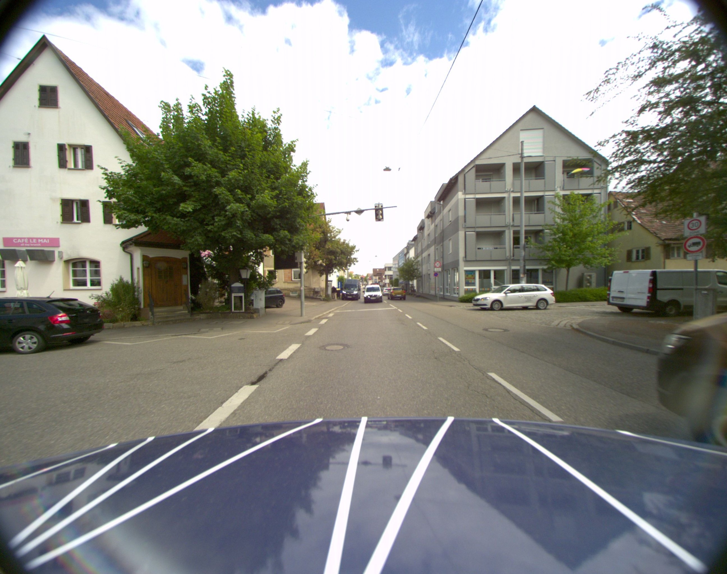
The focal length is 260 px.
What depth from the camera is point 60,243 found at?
1170cm

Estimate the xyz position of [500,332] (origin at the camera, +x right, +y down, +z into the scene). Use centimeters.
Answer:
(466, 146, 874)

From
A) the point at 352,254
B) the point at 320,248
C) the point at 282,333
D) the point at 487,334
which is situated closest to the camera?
the point at 487,334

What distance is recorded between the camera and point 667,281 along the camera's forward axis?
10.2 meters

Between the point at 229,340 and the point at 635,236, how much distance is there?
91.9 ft

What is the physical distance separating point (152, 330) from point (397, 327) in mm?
10194

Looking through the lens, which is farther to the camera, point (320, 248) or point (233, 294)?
point (320, 248)

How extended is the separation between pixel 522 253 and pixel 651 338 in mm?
12502

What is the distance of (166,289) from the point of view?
12.2 m

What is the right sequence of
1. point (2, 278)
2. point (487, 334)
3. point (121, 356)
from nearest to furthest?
point (121, 356), point (487, 334), point (2, 278)

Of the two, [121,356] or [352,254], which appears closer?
[121,356]

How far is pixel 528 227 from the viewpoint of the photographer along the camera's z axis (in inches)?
849

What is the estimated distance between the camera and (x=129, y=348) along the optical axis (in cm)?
762

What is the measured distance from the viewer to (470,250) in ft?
71.8

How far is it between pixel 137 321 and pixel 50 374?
7.15 m

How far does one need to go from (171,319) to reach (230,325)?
9.17 feet

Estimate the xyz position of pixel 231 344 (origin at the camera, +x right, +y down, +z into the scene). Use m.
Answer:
(-4.21, 1.72, 8.05)

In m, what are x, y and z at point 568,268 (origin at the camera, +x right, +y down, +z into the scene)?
(15.13, -1.58, 18.92)

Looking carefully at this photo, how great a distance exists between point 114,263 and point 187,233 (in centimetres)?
656

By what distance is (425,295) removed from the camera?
3612cm

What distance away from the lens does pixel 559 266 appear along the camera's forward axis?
1817cm

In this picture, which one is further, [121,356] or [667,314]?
[667,314]

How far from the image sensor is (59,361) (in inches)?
246
